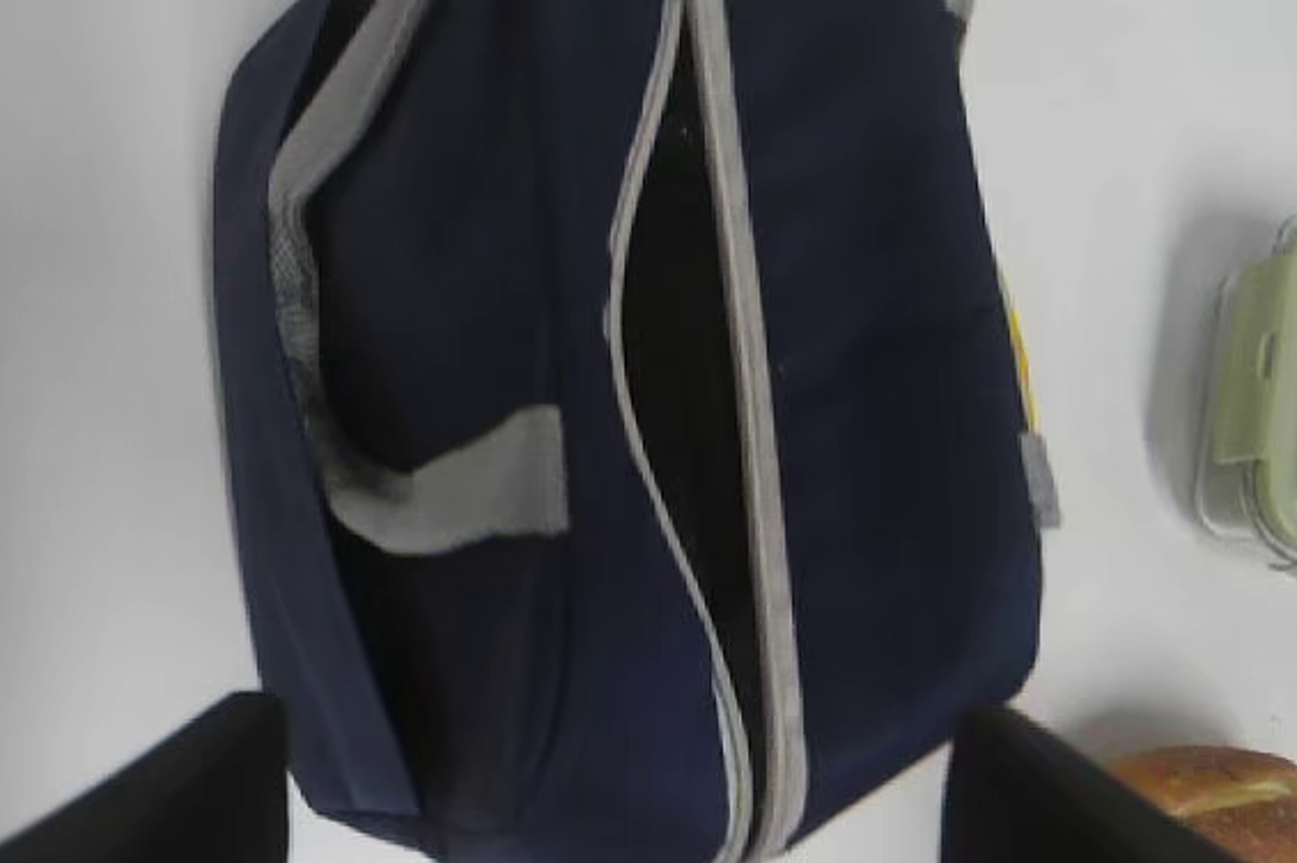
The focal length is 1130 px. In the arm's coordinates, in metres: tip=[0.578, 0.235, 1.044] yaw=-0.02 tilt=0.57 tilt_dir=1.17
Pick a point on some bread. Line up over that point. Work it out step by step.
Bread: at (1252, 802)
Going straight down, the gripper lands at: (477, 748)
Offset right in the picture ~ 0.298 m
Offset up in the picture ~ -0.024 m
Picture right, in the arm's axes = (cos(yaw), sin(yaw)) = (cos(-0.02), sin(-0.02)) = (1.000, -0.020)
Picture up, in the arm's axes = (-sin(yaw), cos(yaw)) = (0.020, 1.000)
Move = offset right * picture right + offset up * picture up = 0.298 * (1.000, -0.020) + (-0.024) * (0.020, 1.000) = (0.298, -0.030) m
New position = tip + move = (0.578, 0.235) + (0.298, -0.030) = (0.876, 0.205) m
Length of the move = sqrt(0.298**2 + (-0.030)**2) = 0.300 m
Lined up to begin with (within 0.02 m)? 0.300 >= 0.02, so no
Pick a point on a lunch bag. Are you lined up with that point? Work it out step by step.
Lunch bag: at (510, 620)
Going straight down, the gripper lands at: (477, 748)
Offset right in the picture ~ 0.003 m
Offset up in the picture ~ 0.026 m
Picture right, in the arm's axes = (cos(yaw), sin(yaw)) = (cos(-0.02), sin(-0.02)) = (1.000, -0.020)
Picture up, in the arm's axes = (-sin(yaw), cos(yaw)) = (0.020, 1.000)
Move = offset right * picture right + offset up * picture up = 0.003 * (1.000, -0.020) + 0.026 * (0.020, 1.000) = (0.004, 0.026) m
New position = tip + move = (0.578, 0.235) + (0.004, 0.026) = (0.582, 0.261) m
Length of the move = sqrt(0.004**2 + 0.026**2) = 0.026 m
Lined up (within 0.02 m)? 0.026 >= 0.02, so no
